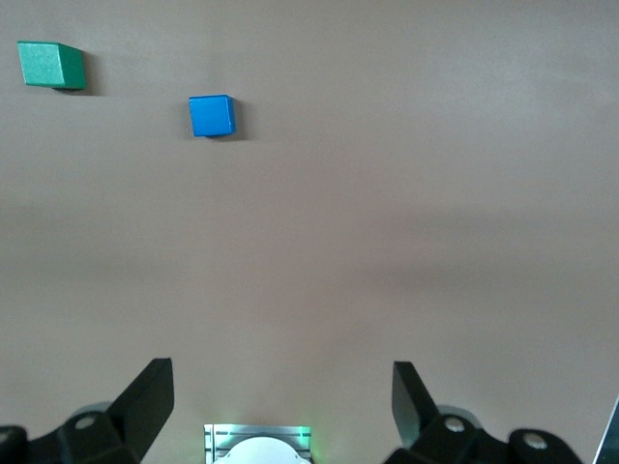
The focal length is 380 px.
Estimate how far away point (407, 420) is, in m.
0.13
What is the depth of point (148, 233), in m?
0.57
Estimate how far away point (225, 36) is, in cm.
50.0
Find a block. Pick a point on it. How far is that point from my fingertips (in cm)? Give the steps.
Where the fingertips would meet: at (287, 369), depth ≈ 16.4 cm
Block: at (50, 63), depth ≈ 45.6 cm
Ahead = object depth - fingertip depth = 45.6 - 16.4 = 29.2 cm
Right of the fingertips ≈ -31.1 cm
Down from the fingertips ≈ -27.0 cm
Distance = √(ahead² + right² + down²) = √(29.2² + (-31.1)² + (-27.0)²) = 50.5 cm
